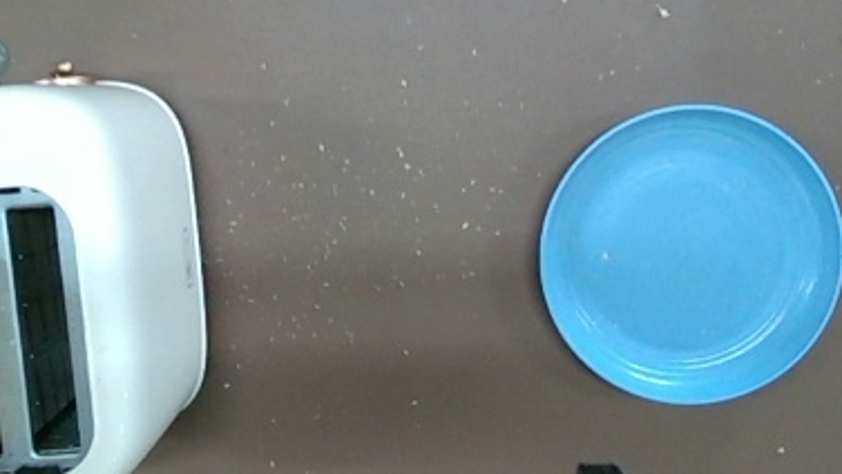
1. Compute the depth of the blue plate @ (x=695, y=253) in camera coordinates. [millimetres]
579 millimetres
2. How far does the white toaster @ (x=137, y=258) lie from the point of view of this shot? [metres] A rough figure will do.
0.46 metres
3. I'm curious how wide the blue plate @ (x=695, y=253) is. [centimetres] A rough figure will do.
20 centimetres
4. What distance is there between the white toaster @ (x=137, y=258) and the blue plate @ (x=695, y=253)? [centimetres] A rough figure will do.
36 centimetres
